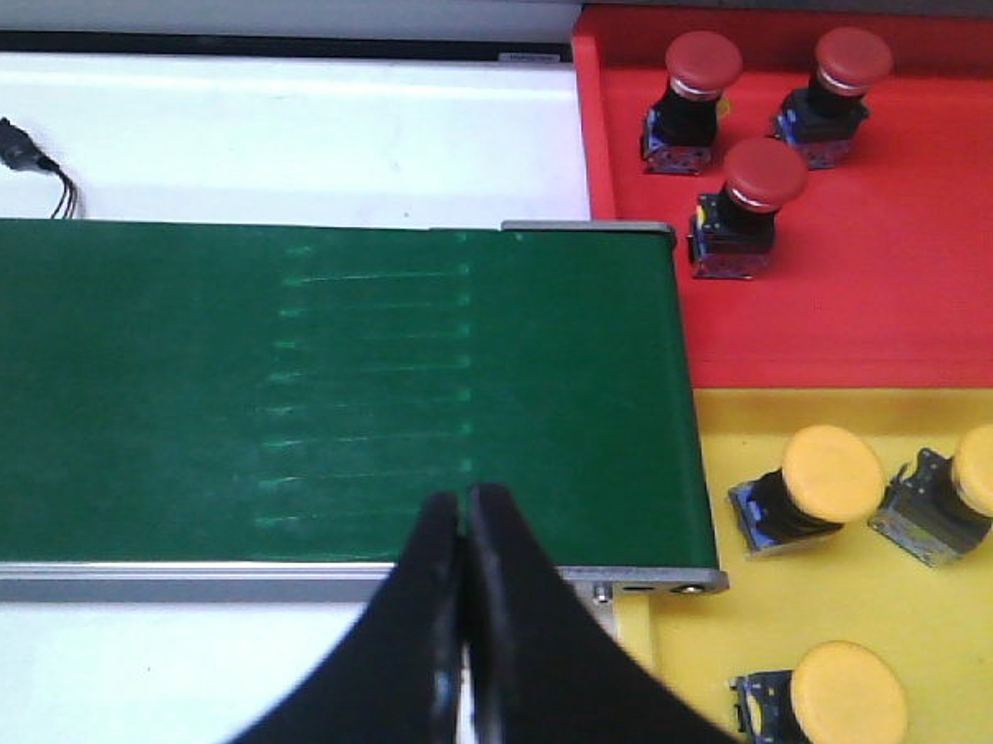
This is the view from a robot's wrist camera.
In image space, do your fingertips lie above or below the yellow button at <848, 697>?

above

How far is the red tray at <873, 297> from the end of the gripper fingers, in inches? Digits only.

15.1

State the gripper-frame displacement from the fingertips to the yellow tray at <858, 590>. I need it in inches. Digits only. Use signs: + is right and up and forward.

(6.7, -6.4, 7.9)

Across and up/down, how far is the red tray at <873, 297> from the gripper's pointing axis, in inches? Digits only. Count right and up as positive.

(8.4, -2.5)

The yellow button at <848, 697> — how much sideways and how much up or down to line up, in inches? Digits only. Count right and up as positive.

(4.9, -5.4)

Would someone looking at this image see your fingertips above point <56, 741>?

yes

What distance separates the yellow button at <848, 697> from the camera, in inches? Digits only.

10.6

